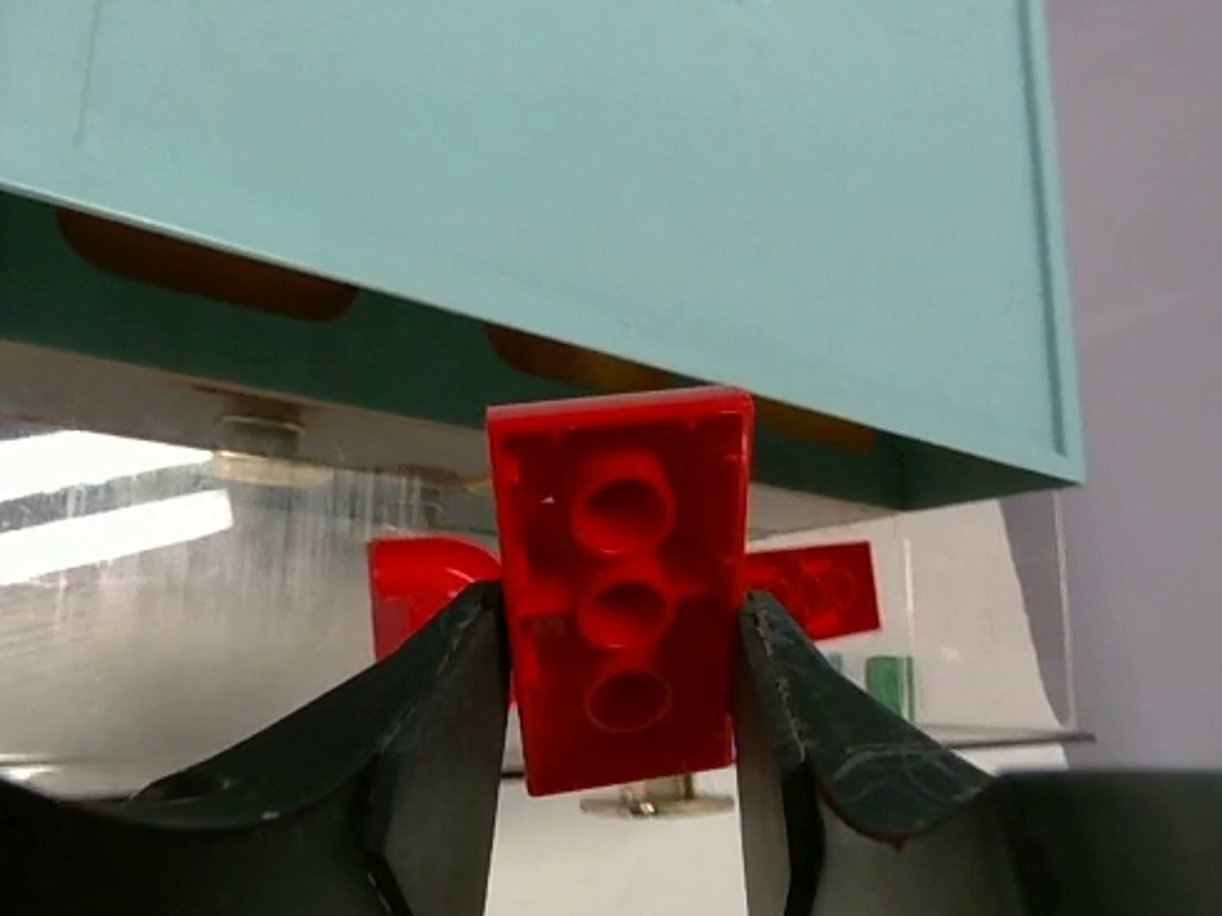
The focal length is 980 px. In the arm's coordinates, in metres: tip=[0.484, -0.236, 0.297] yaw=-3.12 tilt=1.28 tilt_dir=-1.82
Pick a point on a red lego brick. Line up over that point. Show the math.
Red lego brick: pixel (618, 489)
Going straight down, the gripper lands at: (623, 609)
Error right in the picture ≈ -0.018 m
Error up in the picture ≈ 0.011 m
Picture right, in the arm's axes = (cos(yaw), sin(yaw)) = (cos(-3.12), sin(-3.12)) = (-1.000, -0.022)
Picture up, in the arm's axes = (-sin(yaw), cos(yaw)) = (0.022, -1.000)
Move = error right × picture right + error up × picture up = -0.018 × (-1.000, -0.022) + 0.011 × (0.022, -1.000) = (0.018, -0.011) m
Goal = tip + move = (0.484, -0.236) + (0.018, -0.011) = (0.502, -0.247) m
Length of the move = √(0.018² + (-0.011)²) = 0.021 m
Lined up already (within 0.02 m)? 0.021 ≥ 0.02, so no
